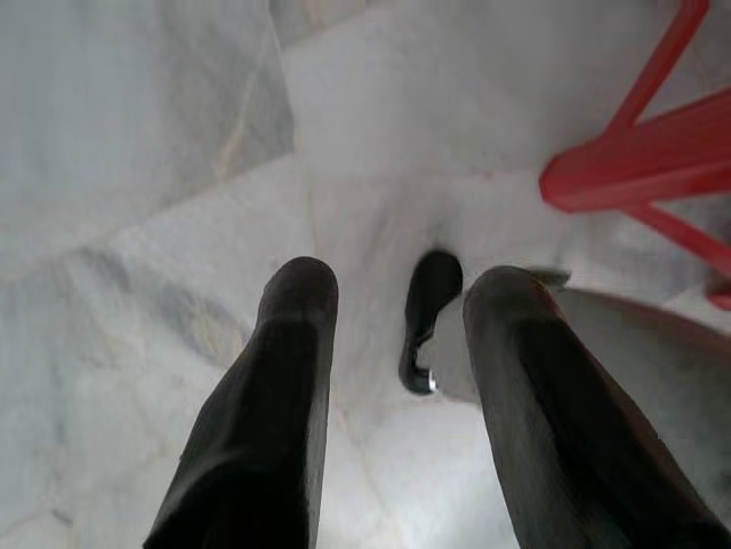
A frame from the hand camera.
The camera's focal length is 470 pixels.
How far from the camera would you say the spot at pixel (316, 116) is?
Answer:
Roughly 59.1 cm from the viewpoint.
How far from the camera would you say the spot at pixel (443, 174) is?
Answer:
Roughly 60.5 cm from the viewpoint.
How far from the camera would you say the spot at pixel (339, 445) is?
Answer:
Roughly 64.2 cm from the viewpoint.
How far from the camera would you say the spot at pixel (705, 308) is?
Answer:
Roughly 63.0 cm from the viewpoint.
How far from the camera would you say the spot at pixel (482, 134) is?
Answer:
Roughly 59.9 cm from the viewpoint.
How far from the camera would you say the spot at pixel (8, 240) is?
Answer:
Roughly 60.3 cm from the viewpoint.
